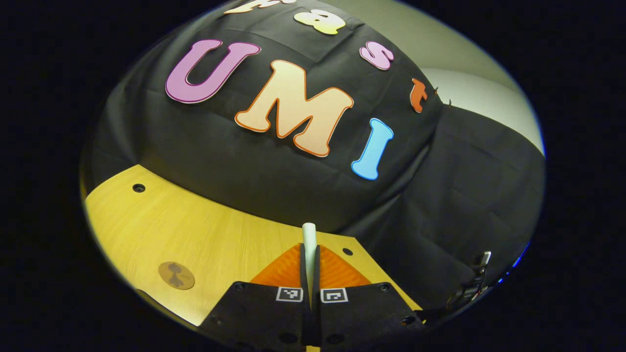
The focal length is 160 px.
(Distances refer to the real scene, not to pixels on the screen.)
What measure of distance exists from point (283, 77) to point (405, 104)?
1.979 feet

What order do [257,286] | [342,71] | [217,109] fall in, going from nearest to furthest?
[257,286] < [217,109] < [342,71]

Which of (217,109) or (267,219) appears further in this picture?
(267,219)

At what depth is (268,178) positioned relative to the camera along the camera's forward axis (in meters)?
0.522

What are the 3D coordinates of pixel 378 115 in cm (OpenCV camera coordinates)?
(27.9, -30.6, 57.3)

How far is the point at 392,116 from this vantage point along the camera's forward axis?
1.982ft

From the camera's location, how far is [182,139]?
35.5 centimetres

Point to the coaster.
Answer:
(176, 275)

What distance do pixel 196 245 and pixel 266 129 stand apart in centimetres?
42.5

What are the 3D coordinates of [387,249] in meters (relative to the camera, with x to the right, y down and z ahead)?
(0.410, 0.440, 0.709)

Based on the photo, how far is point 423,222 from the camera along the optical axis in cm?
61.2

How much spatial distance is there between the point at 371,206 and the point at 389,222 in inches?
6.69

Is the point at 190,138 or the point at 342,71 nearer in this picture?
the point at 190,138

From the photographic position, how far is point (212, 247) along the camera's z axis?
0.303 m

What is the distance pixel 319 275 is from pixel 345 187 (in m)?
0.561

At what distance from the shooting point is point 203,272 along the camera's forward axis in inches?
8.44

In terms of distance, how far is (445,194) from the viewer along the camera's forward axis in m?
0.591

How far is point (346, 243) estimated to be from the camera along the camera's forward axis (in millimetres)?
676
